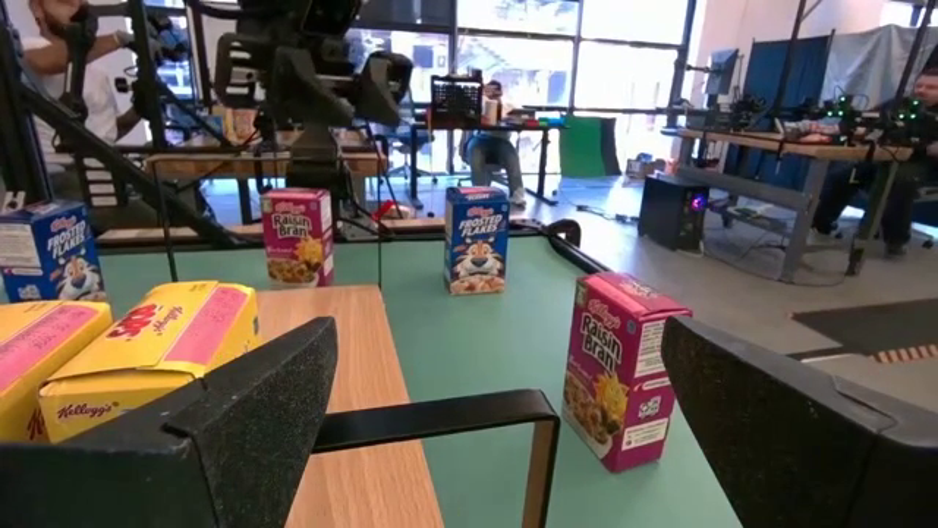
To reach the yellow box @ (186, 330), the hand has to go left.
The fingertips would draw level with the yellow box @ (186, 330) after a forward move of 4.1 cm.
